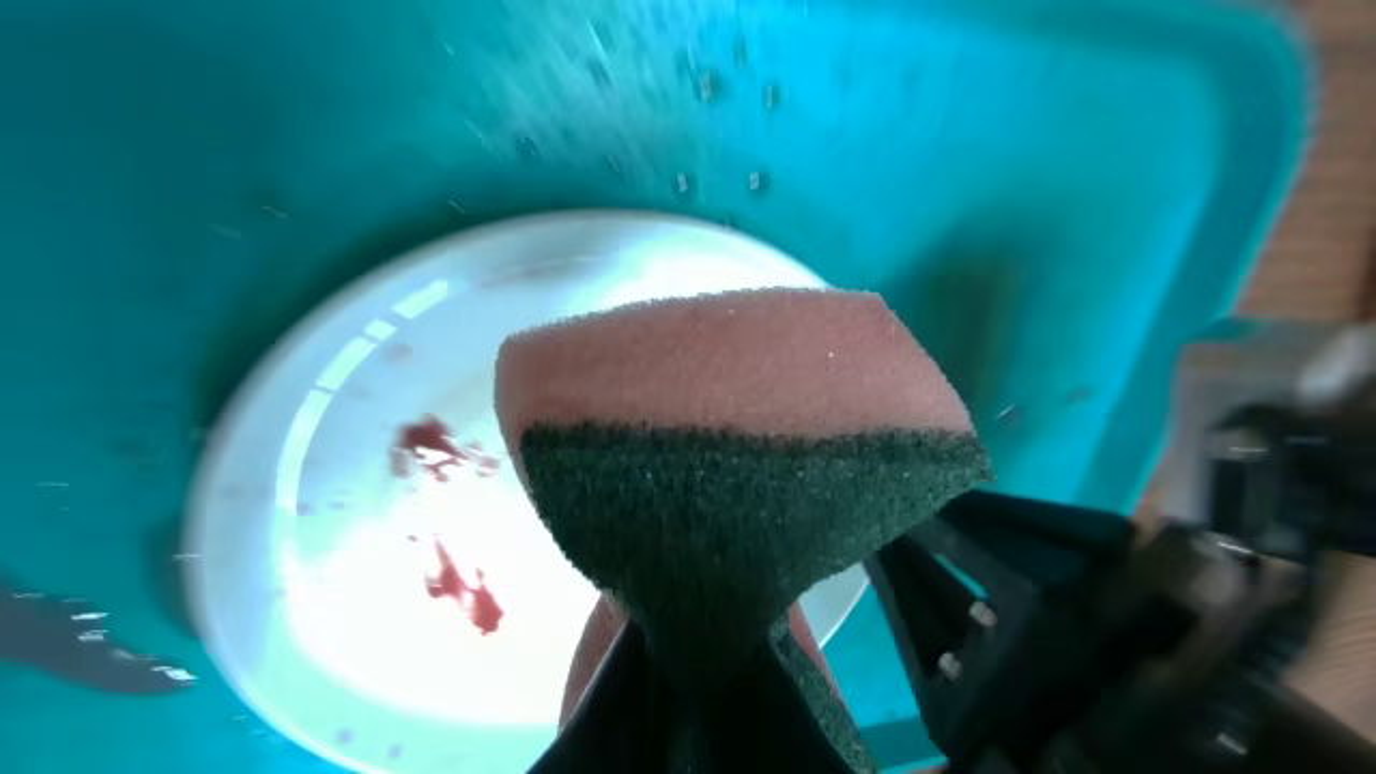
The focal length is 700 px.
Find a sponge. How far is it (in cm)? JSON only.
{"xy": [738, 431], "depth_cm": 7.4}
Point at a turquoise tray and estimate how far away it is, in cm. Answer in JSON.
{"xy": [1015, 160], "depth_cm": 20.2}
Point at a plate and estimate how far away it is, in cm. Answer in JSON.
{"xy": [394, 600], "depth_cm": 19.8}
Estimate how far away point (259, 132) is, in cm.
14.3
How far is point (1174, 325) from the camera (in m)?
0.249
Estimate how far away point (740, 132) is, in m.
0.174
